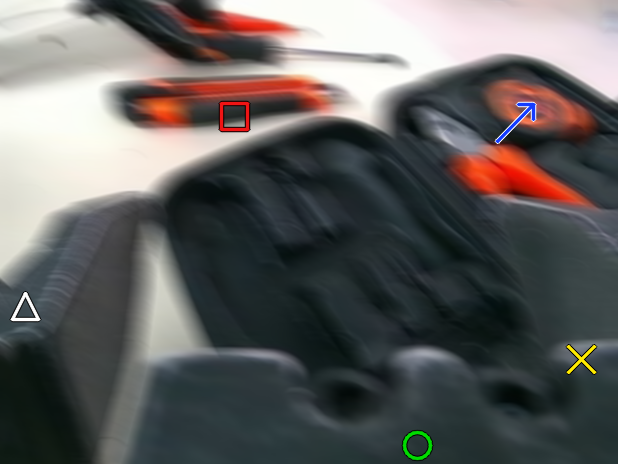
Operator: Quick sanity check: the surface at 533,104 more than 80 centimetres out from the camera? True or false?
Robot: False
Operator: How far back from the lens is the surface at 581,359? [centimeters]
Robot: 6 centimetres
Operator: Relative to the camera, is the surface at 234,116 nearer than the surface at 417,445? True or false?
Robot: False
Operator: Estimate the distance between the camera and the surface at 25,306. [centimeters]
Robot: 6 centimetres
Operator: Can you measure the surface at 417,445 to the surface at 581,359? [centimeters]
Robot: 2 centimetres
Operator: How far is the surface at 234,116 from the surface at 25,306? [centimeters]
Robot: 29 centimetres
